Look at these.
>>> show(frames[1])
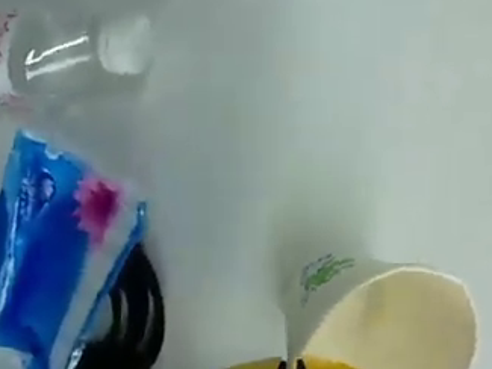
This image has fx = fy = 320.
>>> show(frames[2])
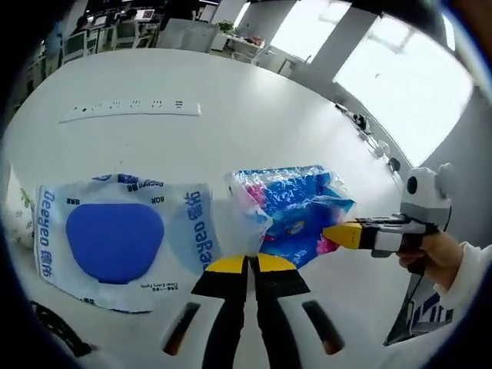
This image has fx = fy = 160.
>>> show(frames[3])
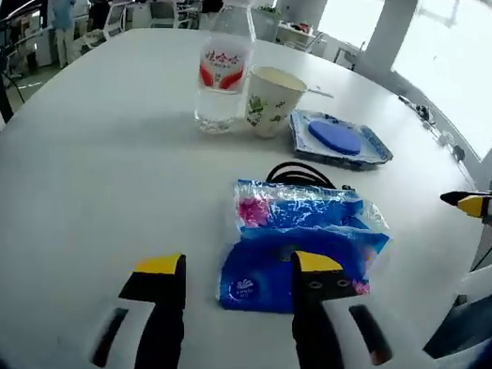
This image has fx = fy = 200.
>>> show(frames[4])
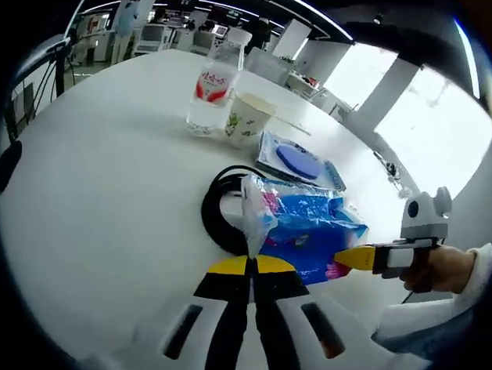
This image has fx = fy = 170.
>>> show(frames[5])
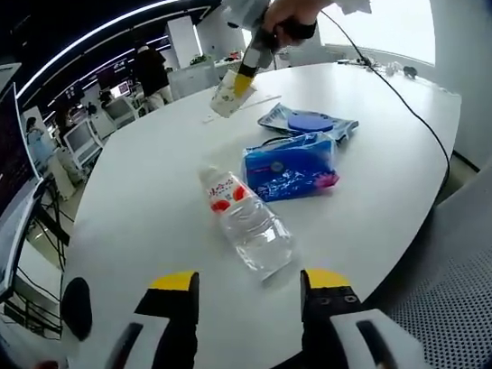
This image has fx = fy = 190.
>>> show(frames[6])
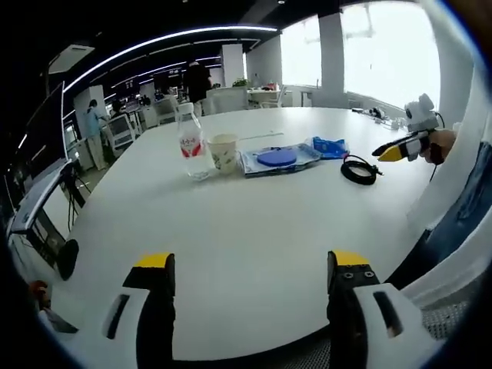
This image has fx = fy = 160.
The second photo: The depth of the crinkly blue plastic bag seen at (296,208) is 0.141 m.
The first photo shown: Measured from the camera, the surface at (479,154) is 0.164 m away.
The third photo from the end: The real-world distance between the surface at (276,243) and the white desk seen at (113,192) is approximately 0.178 m.
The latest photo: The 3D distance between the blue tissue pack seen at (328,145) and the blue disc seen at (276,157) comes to 0.184 m.
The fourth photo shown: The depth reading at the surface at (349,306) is 0.161 m.
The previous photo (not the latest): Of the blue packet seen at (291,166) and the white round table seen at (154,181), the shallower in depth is the blue packet.
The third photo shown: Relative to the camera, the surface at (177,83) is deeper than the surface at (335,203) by 0.137 m.
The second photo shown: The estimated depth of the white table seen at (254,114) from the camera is 0.333 m.
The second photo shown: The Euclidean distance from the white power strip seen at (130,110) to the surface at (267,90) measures 0.437 m.
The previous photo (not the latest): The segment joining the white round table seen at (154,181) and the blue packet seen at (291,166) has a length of 0.280 m.
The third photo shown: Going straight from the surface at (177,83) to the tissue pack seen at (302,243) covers 0.325 m.
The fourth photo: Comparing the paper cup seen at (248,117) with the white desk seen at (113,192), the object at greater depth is the paper cup.
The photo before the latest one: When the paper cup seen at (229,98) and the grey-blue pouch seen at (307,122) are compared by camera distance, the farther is the grey-blue pouch.
